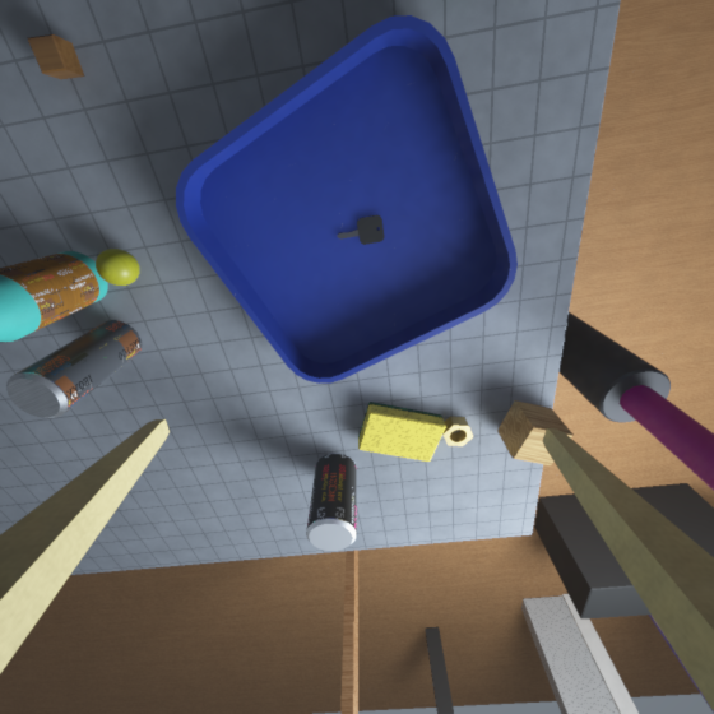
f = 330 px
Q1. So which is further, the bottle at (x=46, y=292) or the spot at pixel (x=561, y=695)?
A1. The spot at pixel (x=561, y=695)

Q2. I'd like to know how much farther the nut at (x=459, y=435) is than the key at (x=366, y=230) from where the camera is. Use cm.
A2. Around 13.8cm

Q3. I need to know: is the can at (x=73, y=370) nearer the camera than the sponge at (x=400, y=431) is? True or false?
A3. True

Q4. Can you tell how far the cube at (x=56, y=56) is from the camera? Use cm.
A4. Around 27.8cm

